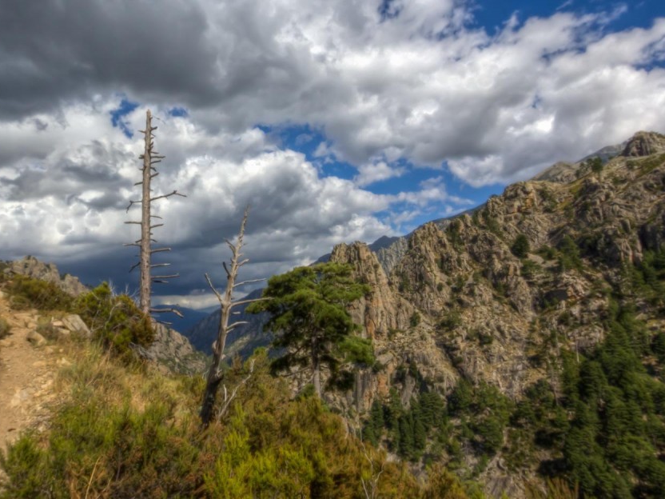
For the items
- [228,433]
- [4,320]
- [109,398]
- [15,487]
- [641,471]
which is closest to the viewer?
[15,487]

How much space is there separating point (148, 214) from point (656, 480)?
9343 cm

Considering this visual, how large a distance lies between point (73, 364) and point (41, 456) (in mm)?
3878

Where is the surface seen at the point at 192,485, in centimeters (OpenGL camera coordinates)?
(-153, -258, -398)

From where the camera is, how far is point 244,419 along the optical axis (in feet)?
18.2

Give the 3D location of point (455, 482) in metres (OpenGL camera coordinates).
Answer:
(1.80, -3.43, -5.48)

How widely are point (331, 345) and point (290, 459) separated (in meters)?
15.3

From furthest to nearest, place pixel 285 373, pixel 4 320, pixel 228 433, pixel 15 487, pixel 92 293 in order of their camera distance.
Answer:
pixel 285 373, pixel 92 293, pixel 4 320, pixel 228 433, pixel 15 487

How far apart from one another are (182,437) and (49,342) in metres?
5.52

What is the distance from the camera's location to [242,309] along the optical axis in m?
7.19

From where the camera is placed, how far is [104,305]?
10.3 meters

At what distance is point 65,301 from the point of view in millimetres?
10566

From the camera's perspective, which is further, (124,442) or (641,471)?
(641,471)

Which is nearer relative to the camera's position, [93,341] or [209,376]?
[209,376]

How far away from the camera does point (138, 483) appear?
3.72 meters

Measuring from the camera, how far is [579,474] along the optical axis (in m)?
71.3

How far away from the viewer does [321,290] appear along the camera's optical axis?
1760 centimetres

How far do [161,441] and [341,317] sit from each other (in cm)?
1232

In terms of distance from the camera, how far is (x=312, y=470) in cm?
459

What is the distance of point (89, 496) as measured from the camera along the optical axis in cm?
341

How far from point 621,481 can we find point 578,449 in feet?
31.3

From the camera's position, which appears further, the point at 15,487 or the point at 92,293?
the point at 92,293

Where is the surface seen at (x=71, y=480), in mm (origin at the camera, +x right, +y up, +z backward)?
(-2470, -2185, -3429)
